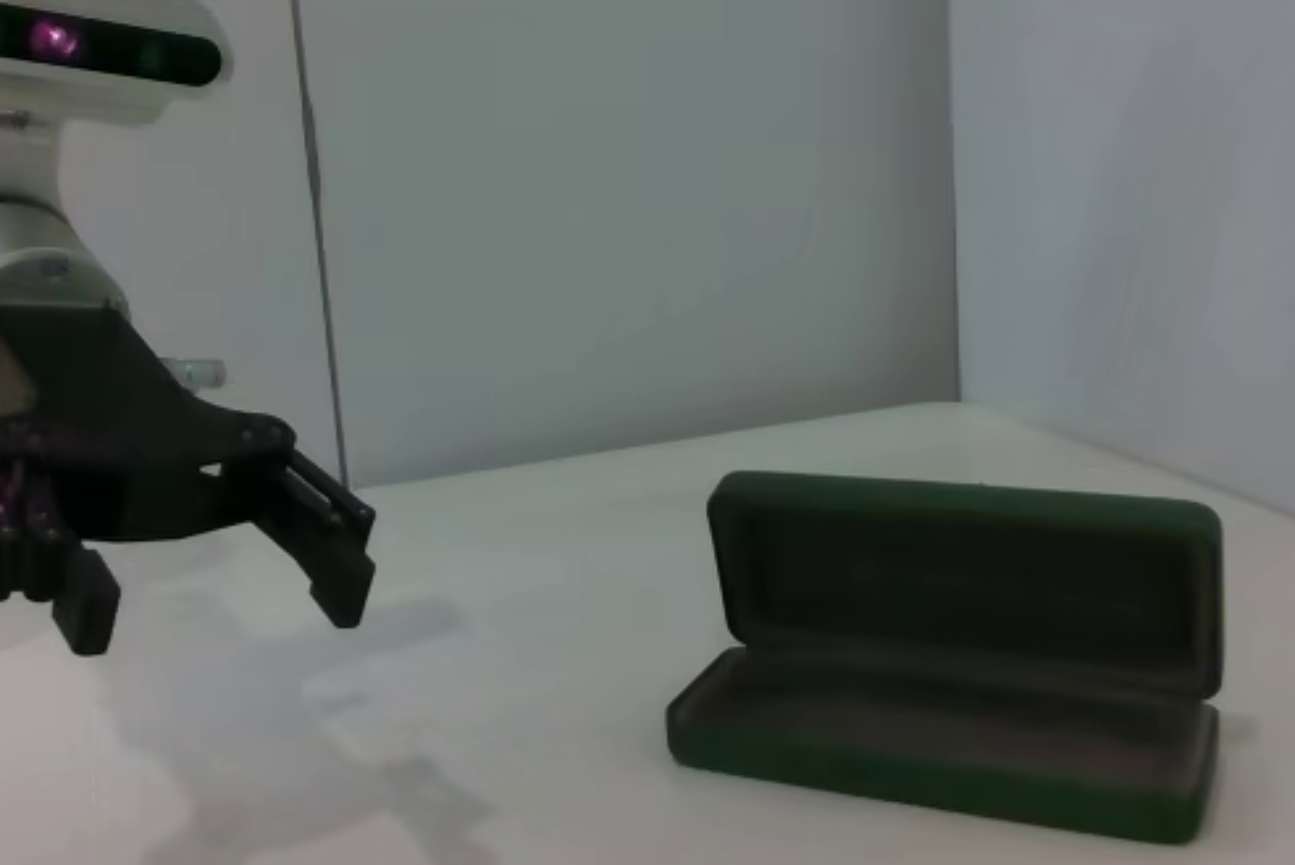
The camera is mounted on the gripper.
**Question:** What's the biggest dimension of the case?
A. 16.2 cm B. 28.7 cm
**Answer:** A

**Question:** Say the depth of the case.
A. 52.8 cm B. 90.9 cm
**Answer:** A

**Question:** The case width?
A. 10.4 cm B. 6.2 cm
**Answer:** A

